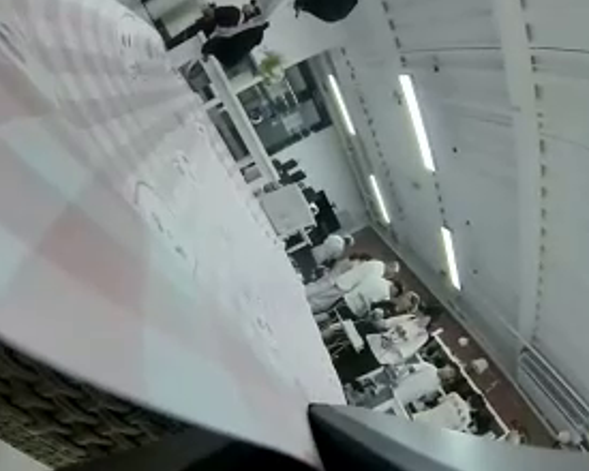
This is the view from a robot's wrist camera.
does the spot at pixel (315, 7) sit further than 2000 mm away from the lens nope
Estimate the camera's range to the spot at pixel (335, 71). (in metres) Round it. about 4.53 m
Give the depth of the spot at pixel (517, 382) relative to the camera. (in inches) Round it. about 142 in
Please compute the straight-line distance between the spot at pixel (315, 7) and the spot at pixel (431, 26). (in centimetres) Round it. about 254 cm
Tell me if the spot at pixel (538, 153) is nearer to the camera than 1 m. nope
